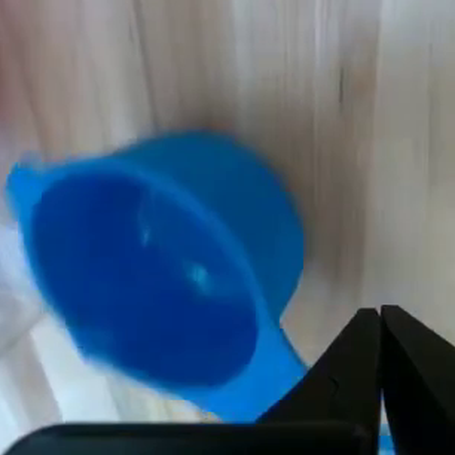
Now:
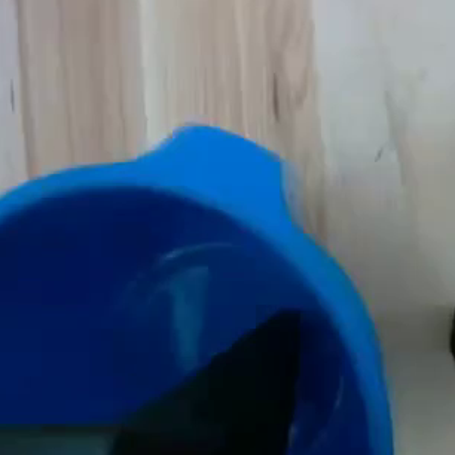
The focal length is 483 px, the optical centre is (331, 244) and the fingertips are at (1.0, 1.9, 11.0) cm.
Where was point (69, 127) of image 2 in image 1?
[176, 58]
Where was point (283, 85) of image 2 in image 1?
[348, 75]
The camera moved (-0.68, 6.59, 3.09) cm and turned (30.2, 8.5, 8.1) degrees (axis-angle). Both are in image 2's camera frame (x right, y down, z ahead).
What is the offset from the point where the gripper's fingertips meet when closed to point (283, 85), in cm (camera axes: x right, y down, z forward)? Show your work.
Match in image 1: (348, 75)
Lens distortion: small
Corrected for the turn = (348, 75) rotated by (-30.2, -8.5, -8.1) degrees = (270, 341)
Shift in y = 341 - 85 = 256 px
Pixels from centre = 341 - 244 = 97 px
Depth = (focal length * move down - pixels from centre * move ahead) / shift = (483 * 6.59 - 97 * 3.09) / 256 = (3182.97 - 299.73) / 256 = 2883.24 / 256 = 11.3 cm
Right of the camera = (x - centre x) * depth / focal length = (283 - 331) * 11.3 / 483 = -1.1 cm
Down from the camera = (y - centre y) * depth / focal length = (85 - 244) * 11.3 / 483 = -3.7 cm
Offset = (right, down, depth) - fingertips = (-1.1, -3.7, 11.3) - (1.0, 1.9, 11.0) = (-2.1, -5.6, 0.3) cm
Between the fingers? no
